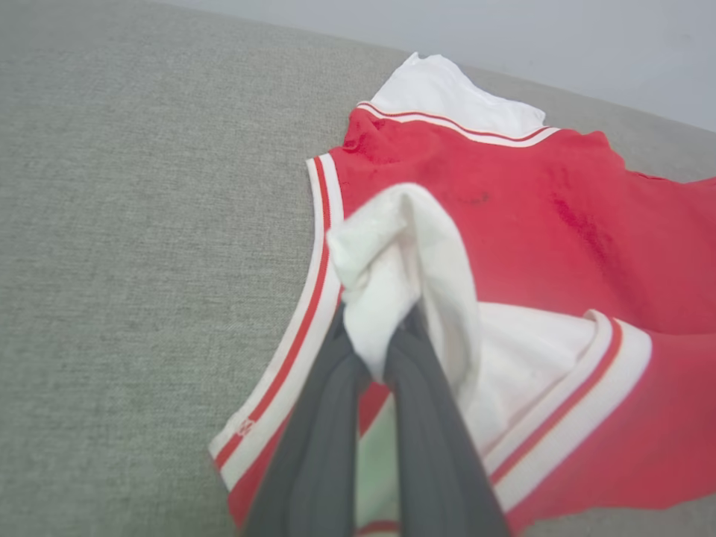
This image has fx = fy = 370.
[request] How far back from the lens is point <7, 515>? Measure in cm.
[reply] 11cm
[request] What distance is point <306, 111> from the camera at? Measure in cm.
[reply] 25cm
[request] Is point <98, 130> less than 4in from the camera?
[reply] nope
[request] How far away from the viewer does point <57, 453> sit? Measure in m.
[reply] 0.13m
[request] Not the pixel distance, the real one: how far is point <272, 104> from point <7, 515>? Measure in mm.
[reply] 234mm
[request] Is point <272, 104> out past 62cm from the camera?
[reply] nope
